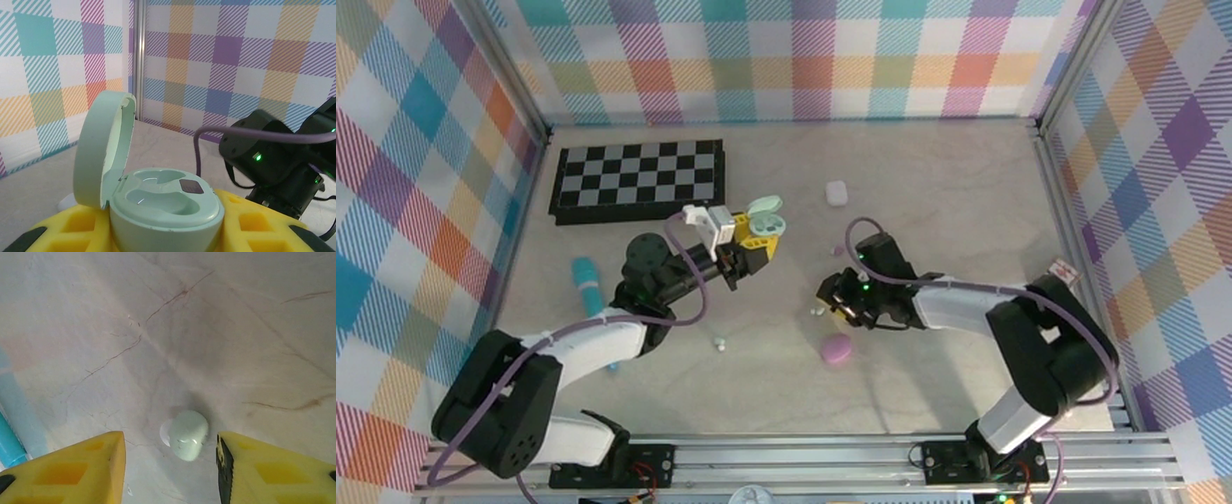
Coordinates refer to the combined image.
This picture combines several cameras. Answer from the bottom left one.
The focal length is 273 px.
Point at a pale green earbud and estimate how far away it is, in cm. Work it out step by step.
Position in the image: (185, 434)
Edges: (172, 418), (201, 447)
Size in pixels = sqrt((201 - 172)^2 + (447 - 418)^2) = 41 px
True size: about 1.6 cm
Depth = focal length * true size / size in pixels = 273 * 1.6 / 41 = 10.7 cm
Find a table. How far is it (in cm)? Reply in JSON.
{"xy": [258, 280], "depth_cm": 7.7}
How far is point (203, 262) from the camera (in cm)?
8.7
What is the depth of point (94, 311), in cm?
14.1
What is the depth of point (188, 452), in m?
0.10
